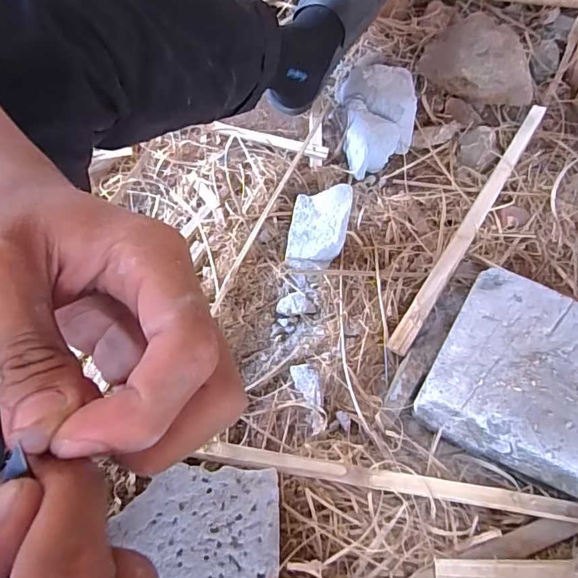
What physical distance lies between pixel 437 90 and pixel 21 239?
839 millimetres

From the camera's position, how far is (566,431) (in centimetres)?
47.0

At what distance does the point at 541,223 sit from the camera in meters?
0.691

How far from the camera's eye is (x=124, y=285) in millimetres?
155

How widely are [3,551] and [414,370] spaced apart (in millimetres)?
479

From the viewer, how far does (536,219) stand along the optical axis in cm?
69.7

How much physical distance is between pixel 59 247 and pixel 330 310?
19.35 inches

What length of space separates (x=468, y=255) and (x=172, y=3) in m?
0.489

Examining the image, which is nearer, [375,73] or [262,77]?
[262,77]

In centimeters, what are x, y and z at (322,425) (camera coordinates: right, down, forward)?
(4.0, 15.3, 55.2)

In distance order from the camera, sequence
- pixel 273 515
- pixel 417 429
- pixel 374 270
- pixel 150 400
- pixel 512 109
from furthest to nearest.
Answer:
pixel 512 109, pixel 374 270, pixel 417 429, pixel 273 515, pixel 150 400

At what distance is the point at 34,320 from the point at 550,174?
0.787 meters

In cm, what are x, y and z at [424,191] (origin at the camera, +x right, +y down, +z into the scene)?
(21.2, -15.2, 73.3)

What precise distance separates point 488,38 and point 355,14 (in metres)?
0.254

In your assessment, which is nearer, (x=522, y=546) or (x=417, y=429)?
(x=522, y=546)

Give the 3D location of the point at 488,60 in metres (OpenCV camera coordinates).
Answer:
(0.336, -0.384, 0.774)

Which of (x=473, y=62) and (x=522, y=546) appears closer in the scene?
(x=522, y=546)

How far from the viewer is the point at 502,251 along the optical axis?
2.252 ft

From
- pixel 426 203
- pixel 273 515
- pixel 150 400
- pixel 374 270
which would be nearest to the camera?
pixel 150 400

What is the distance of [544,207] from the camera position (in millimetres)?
708

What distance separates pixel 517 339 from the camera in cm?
52.5

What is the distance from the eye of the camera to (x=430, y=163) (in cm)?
76.3

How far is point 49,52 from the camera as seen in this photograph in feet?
0.961
